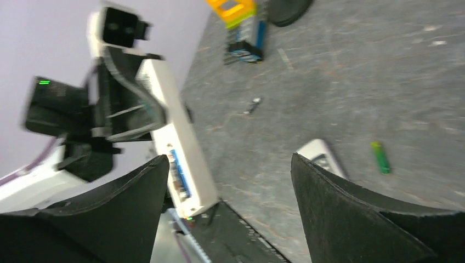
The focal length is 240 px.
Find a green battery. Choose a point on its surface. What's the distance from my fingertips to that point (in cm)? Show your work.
Where the fingertips would meet: pixel (229, 159), depth ≈ 14.9 cm
Green battery: pixel (378, 149), depth ≈ 30.1 cm
Ahead = object depth − fingertip depth = 30.1 − 14.9 = 15.2 cm
Right of the fingertips ≈ 19.0 cm
Down from the fingertips ≈ 0.5 cm
Straight-line distance = √(ahead² + right² + down²) = √(15.2² + 19.0² + 0.5²) = 24.3 cm
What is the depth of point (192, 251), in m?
0.529
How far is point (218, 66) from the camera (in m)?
0.629
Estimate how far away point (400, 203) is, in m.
0.073
